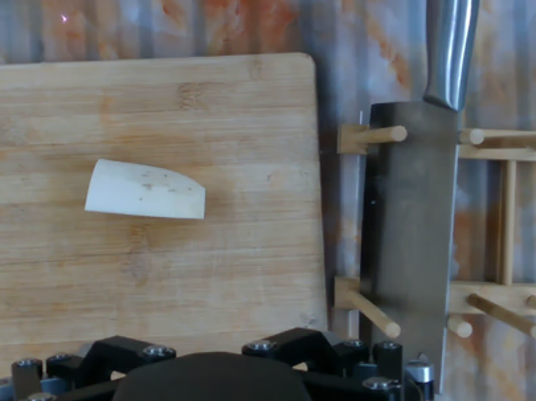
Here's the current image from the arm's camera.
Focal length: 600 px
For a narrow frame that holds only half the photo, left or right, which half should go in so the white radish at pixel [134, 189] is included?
left
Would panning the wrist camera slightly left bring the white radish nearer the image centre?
yes
